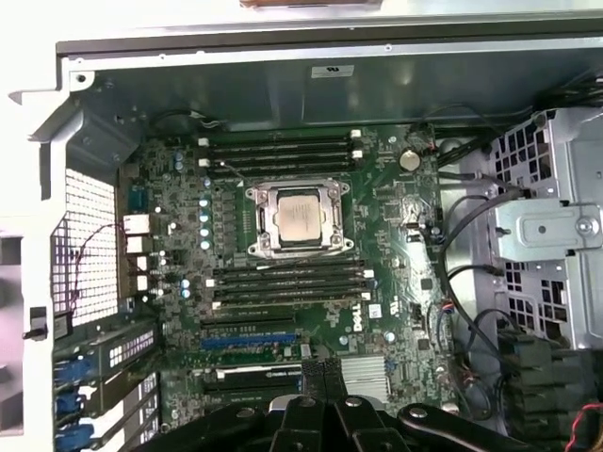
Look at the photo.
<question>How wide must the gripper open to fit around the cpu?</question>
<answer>41 mm</answer>
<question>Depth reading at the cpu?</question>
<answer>361 mm</answer>
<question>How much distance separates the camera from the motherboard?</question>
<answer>363 mm</answer>
